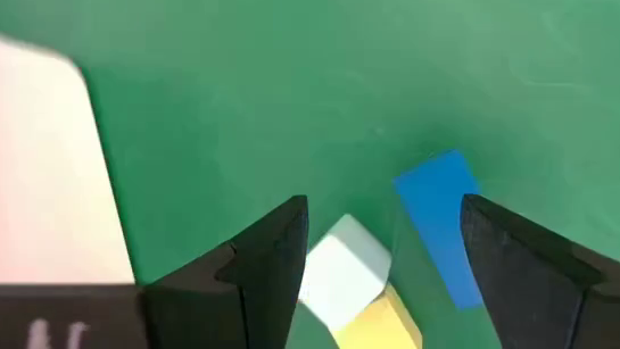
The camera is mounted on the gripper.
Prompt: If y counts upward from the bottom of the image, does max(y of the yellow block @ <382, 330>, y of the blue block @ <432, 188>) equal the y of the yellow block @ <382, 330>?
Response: no

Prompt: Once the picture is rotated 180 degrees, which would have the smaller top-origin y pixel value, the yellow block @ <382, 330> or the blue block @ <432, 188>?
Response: the yellow block

